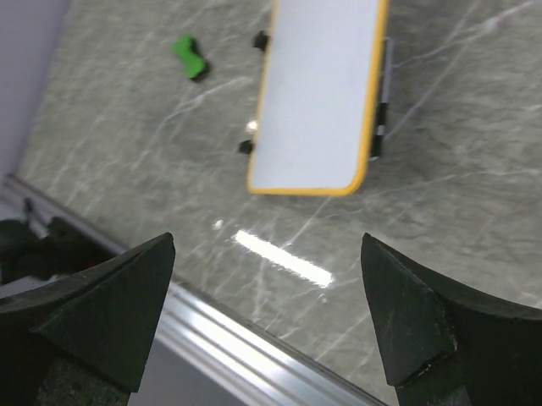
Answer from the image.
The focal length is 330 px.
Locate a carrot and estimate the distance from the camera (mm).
I can't spot any carrot.

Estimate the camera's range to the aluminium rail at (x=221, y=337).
461 millimeters.

